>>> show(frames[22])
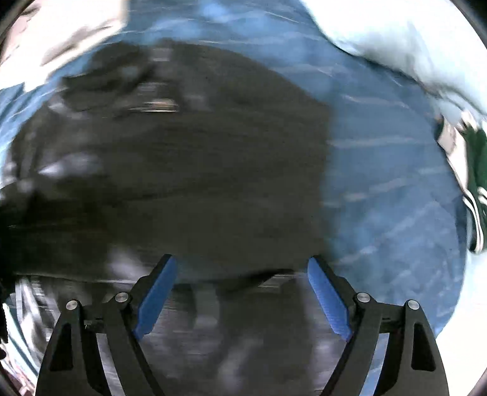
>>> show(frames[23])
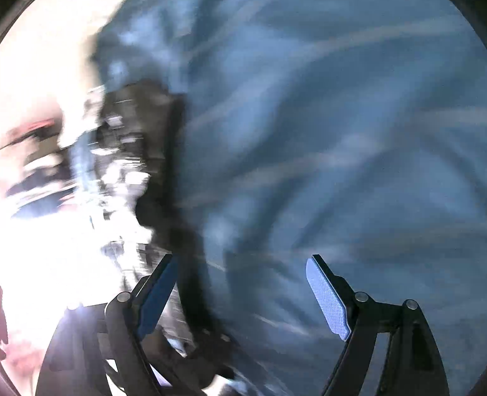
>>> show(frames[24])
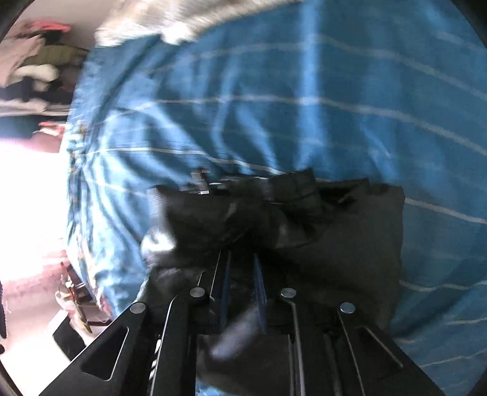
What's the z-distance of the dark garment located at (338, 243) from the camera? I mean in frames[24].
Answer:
120 mm
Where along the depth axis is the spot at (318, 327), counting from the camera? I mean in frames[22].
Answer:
162 mm
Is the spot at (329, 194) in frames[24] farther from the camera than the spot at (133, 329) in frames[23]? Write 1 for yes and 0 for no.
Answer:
1
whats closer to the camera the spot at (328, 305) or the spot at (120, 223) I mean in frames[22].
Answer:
the spot at (328, 305)
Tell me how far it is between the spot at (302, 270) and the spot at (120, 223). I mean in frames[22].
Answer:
175 mm
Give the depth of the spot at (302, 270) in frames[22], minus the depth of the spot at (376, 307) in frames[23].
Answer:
115 mm
